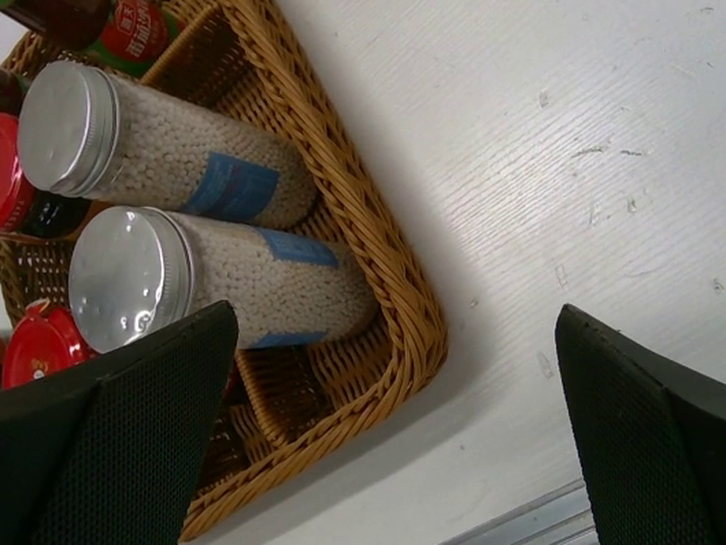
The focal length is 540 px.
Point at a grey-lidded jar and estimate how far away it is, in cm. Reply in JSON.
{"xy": [104, 137], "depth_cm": 22.2}
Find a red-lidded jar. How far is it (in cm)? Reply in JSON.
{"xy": [45, 345], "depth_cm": 24.1}
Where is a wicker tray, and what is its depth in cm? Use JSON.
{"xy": [249, 445], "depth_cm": 36.3}
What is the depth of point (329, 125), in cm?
33.7
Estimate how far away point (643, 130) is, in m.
0.272
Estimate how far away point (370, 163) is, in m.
0.343
